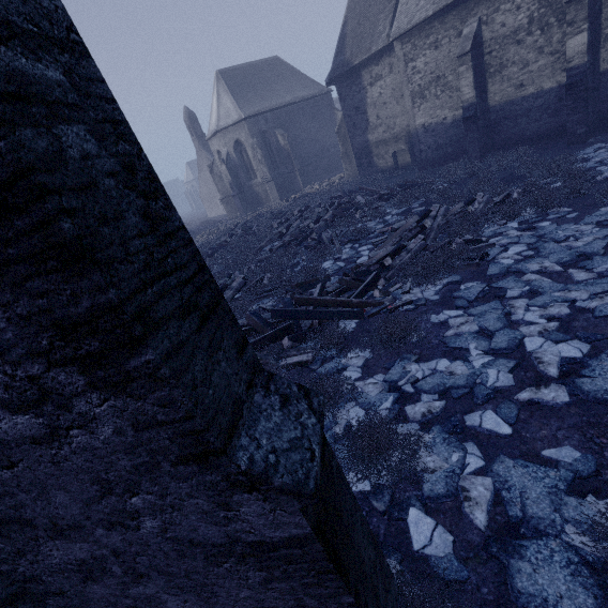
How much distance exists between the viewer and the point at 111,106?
1.33m

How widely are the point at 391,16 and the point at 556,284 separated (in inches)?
778

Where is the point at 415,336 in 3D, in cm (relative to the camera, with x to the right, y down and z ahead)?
(182, 54, 557)

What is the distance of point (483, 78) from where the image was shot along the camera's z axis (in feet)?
53.9

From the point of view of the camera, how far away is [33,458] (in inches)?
54.2

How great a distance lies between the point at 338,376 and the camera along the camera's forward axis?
5.54m

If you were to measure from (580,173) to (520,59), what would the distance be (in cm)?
873

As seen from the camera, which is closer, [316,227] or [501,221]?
[501,221]

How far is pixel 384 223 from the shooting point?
1347 centimetres

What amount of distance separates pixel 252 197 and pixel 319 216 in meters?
18.9

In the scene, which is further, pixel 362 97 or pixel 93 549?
pixel 362 97

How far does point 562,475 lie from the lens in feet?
9.99

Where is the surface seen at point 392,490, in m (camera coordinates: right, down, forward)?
(0.92, 1.94, 3.48)

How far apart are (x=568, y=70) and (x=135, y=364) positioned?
18.3m

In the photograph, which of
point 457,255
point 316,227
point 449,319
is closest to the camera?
point 449,319

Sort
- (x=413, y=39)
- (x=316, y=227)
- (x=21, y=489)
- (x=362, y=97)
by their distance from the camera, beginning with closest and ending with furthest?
(x=21, y=489), (x=316, y=227), (x=413, y=39), (x=362, y=97)

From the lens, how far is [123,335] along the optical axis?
1.10 metres

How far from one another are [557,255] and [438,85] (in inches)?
625

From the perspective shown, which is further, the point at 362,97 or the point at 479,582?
the point at 362,97

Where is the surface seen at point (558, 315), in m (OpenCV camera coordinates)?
(3.74, 0.17, 5.05)

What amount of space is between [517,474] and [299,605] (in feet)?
8.26

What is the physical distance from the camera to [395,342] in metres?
5.80

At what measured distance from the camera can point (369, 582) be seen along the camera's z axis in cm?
196
